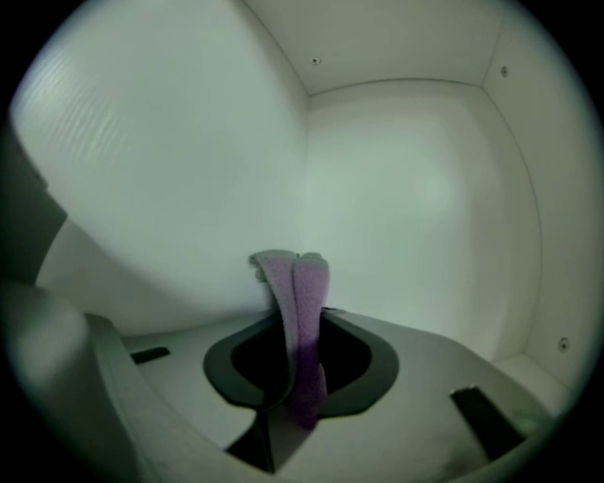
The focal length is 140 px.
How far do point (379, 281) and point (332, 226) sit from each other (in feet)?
0.258

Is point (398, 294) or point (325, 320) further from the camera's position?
point (398, 294)

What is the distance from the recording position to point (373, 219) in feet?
0.464

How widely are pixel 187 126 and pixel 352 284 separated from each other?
18.5cm

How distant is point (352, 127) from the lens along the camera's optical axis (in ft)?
0.509

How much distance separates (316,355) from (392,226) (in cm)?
13.6

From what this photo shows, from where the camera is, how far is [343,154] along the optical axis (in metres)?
0.160

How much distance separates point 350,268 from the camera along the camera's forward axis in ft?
0.492

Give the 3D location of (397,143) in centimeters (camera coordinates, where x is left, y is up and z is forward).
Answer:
(-11.2, 11.5, 13.0)

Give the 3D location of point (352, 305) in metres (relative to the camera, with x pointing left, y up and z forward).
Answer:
(-0.055, -0.070, 0.145)

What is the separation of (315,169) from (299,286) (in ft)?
0.495

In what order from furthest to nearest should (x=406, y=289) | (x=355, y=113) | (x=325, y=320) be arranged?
1. (x=355, y=113)
2. (x=406, y=289)
3. (x=325, y=320)

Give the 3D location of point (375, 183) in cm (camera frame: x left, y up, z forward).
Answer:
(-8.2, 6.4, 14.2)

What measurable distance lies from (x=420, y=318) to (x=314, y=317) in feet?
0.382

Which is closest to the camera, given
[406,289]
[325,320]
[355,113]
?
[325,320]

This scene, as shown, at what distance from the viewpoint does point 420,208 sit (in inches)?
4.69

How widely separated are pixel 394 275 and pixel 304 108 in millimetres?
258

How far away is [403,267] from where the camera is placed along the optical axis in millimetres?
125

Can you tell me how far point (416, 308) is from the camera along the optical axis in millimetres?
114

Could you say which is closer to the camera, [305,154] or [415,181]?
[415,181]

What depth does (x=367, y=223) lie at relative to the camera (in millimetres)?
144

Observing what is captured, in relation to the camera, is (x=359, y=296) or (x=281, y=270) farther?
(x=359, y=296)

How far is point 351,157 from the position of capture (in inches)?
6.12
